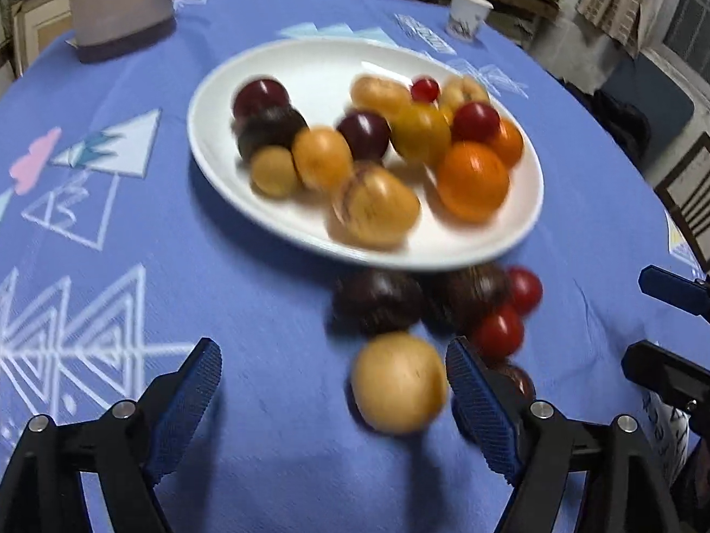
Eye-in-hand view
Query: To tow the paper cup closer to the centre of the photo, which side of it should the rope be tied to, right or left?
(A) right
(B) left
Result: B
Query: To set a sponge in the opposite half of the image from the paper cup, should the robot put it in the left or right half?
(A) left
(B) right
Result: A
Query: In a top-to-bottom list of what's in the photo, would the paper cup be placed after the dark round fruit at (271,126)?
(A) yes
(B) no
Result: B
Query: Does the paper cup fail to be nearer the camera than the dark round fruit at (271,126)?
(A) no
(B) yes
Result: B
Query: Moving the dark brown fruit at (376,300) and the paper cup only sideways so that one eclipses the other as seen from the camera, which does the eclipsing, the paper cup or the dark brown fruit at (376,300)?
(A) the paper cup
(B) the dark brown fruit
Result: B
